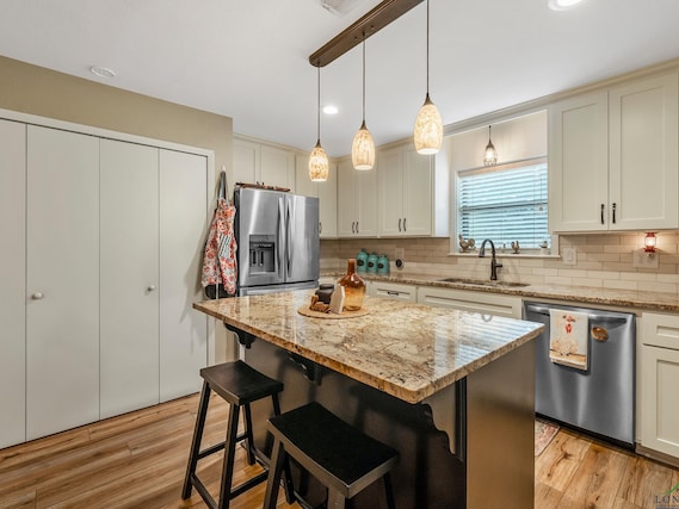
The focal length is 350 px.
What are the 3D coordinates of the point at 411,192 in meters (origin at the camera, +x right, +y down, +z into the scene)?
(0.76, -0.66, 3.69)

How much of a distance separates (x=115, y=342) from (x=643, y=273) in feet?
12.7

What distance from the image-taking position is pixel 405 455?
1.28m

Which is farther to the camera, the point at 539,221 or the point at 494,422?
the point at 539,221

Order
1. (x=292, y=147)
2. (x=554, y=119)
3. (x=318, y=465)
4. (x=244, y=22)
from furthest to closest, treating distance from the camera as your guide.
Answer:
(x=292, y=147)
(x=554, y=119)
(x=244, y=22)
(x=318, y=465)

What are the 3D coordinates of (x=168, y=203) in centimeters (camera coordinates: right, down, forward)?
(-139, -42, 284)

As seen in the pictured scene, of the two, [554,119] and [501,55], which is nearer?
[501,55]

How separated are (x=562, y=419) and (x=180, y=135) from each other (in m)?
3.56

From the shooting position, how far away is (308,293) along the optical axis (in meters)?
2.34

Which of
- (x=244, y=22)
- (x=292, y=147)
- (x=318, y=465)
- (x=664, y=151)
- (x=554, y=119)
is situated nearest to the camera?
(x=318, y=465)

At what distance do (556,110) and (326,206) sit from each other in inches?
102

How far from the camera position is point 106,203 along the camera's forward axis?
2.53 meters

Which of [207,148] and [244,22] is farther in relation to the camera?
[207,148]

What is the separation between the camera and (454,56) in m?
2.13

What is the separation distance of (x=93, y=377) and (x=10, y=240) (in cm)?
106

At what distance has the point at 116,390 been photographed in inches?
102

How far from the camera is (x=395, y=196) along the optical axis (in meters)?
3.85

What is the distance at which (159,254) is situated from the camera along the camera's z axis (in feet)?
9.15

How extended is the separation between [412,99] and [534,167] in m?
1.30

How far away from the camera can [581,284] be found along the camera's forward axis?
275 cm

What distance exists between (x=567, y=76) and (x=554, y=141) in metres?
0.46

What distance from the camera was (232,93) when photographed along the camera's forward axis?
2.67 meters

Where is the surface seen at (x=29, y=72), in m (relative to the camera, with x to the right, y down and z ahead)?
(-2.00, -1.18, 2.25)
